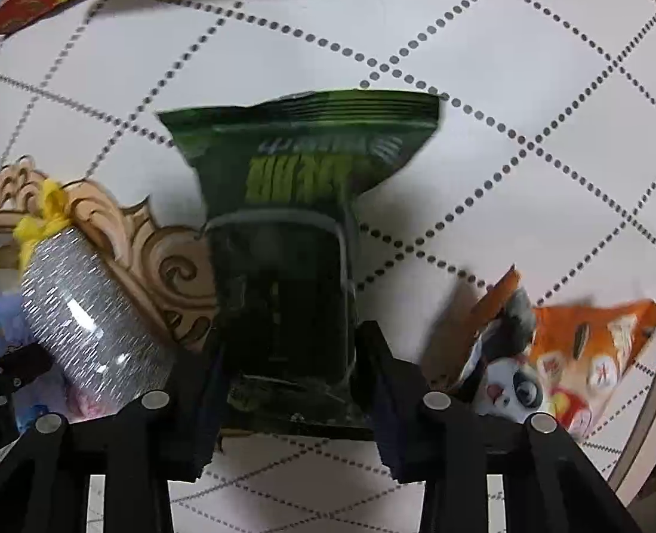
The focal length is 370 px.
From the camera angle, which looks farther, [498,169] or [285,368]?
[498,169]

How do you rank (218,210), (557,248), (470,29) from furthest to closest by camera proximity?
(557,248), (470,29), (218,210)

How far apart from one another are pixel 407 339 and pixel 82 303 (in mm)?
148

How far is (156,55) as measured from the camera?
127 mm

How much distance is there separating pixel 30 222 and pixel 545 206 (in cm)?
24.0

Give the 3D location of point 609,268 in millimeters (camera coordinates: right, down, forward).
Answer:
(139, 4, 142)

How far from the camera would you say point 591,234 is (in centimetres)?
13.8

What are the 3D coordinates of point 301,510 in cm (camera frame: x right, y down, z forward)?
(-1.4, 16.2, 20.5)

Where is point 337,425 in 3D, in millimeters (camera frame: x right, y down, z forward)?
(4, 49, 107)

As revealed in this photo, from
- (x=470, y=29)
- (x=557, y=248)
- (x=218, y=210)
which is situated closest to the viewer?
(x=218, y=210)

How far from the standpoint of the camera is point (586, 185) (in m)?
0.132

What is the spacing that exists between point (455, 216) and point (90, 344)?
0.167 m

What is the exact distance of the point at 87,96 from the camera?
0.134 m

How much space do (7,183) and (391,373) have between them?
0.224m

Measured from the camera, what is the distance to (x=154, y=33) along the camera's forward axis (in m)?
0.124

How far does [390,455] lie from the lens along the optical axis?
0.076 m

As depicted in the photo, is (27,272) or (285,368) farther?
(27,272)

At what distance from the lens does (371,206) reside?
0.470 feet

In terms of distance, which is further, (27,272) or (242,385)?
(27,272)

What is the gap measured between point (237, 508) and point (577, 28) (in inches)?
13.31

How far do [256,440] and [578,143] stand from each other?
0.712 ft

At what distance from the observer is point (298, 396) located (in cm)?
10.3

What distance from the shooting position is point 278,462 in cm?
19.1
